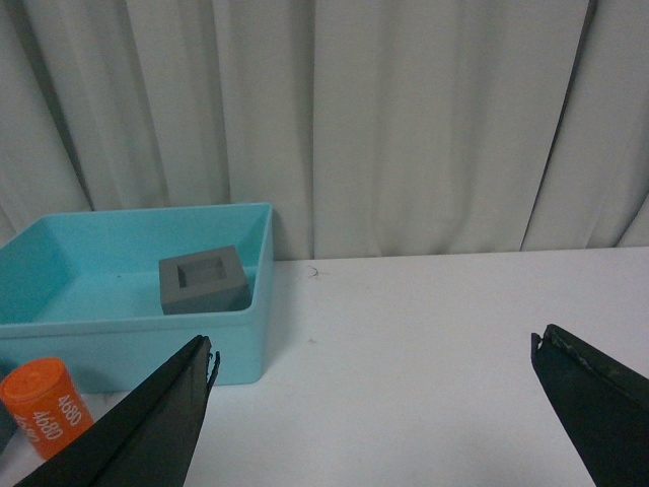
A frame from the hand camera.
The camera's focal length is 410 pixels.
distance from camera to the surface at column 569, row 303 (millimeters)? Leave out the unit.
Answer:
517
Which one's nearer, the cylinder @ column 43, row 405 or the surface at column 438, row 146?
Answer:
cylinder @ column 43, row 405
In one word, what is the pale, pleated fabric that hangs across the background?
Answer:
Curtain
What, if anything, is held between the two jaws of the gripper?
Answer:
The gripper is holding nothing between its jaws.
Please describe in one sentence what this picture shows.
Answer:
A light blue open box containing a dark grey block stands on a white surface, with an orange cylinder in front of it and two dark gripper fingers at the lower edges of the view.
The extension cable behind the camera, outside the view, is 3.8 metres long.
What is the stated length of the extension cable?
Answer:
3.8 metres
